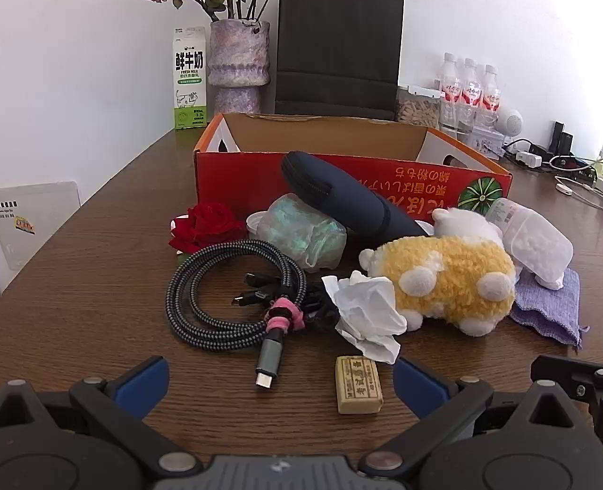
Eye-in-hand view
Query: The point at (433, 402) is less than 9 inches from camera, true? Return JSON.
Result: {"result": true}
Query: The point at (154, 253) or the point at (420, 80), farther from camera? Return JSON.
Result: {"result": "point at (420, 80)"}
Query: how far away is the point at (420, 80) from the point at (13, 147)
Use inches. Return JSON.
Result: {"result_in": 46.1}
Query: How much distance separates the camera from the point at (162, 291) (inches)? Return JSON.
Result: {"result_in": 9.5}
Query: Could you estimate how far the point at (405, 384) is from the camera (inches)? Return JSON.
Result: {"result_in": 4.9}
Query: In this picture, how far from the camera is the point at (13, 147) (inches)? Return JSON.
Result: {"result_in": 30.8}
Query: Estimate the camera's range to the point at (161, 430). Use inches. Return JSON.
Result: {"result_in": 5.8}
Query: How far from the point at (433, 402) is the point at (162, 291) (inches)? Return JSON.
Result: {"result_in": 8.0}
